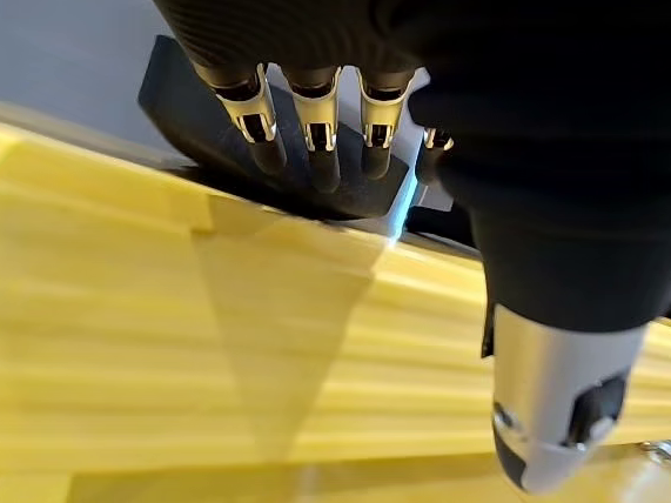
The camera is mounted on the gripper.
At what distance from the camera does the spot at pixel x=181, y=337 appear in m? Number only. 0.108
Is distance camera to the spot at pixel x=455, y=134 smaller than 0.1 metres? yes
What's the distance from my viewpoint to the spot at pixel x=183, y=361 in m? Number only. 0.110
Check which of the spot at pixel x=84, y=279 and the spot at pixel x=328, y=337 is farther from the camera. spot at pixel x=328, y=337
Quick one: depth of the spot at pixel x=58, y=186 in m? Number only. 0.091
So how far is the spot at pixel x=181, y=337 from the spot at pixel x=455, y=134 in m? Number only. 0.091
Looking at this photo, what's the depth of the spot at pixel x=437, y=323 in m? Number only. 0.143
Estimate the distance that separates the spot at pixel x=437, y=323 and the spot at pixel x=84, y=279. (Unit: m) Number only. 0.118
